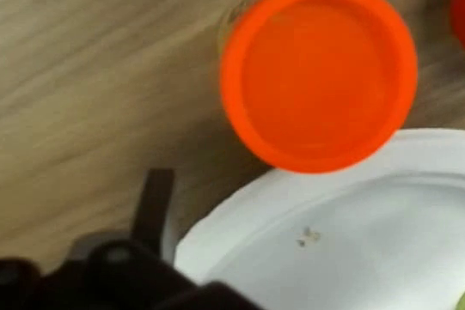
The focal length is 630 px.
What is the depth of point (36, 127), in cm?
20.6
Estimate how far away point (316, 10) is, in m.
0.16
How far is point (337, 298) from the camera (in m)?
0.24
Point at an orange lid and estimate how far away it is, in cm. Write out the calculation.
Location: (318, 57)
Edges: (220, 75), (417, 75)
Apparent span = 417 - 220 = 197 px
Real span ≈ 5.1 cm
Distance = focal length * real span / apparent span = 630 * 5.1 / 197 = 16.3 cm
